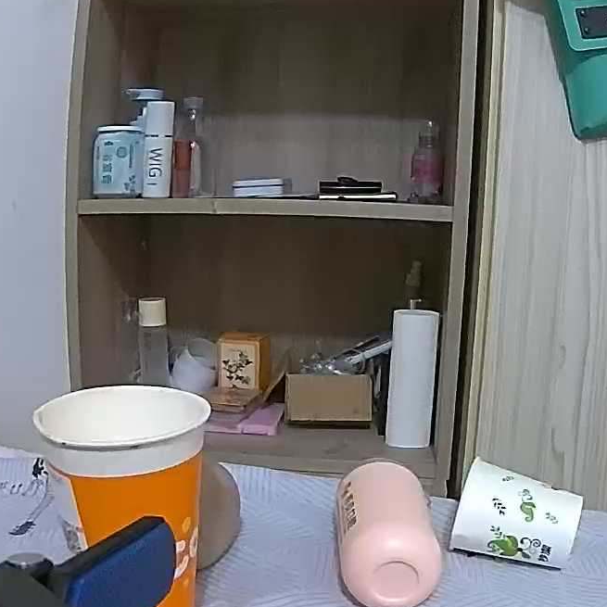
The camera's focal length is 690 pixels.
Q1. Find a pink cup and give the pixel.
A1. x=389, y=540

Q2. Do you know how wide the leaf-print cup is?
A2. 59 millimeters

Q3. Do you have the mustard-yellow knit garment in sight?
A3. nope

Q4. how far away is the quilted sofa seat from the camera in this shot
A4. not in the image

